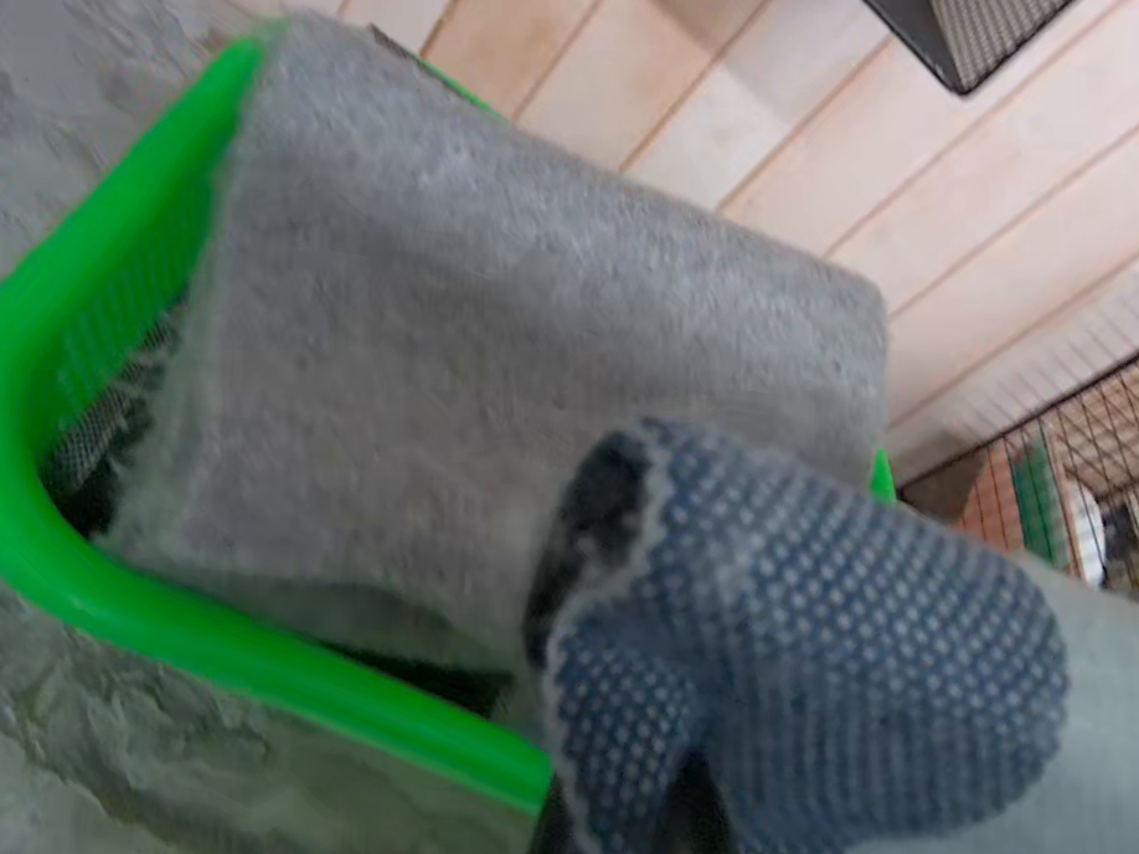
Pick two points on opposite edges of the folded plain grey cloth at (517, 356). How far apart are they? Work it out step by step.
Real size ≈ 19.6 cm
Opposite edges: (365, 658), (610, 172)
Size in the image = √((610 - 365)² + (658 - 172)²) = 544 px
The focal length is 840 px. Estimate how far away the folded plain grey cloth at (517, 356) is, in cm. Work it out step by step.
Distance = focal length × real size / size in the image = 840 × 19.6 / 544 = 30.3 cm
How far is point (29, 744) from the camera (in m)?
0.25
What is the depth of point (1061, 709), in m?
0.09
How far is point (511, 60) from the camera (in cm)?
50.0
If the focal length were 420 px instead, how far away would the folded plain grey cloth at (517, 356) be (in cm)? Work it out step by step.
Distance = focal length × real size / size in the image = 420 × 19.6 / 544 = 15.1 cm
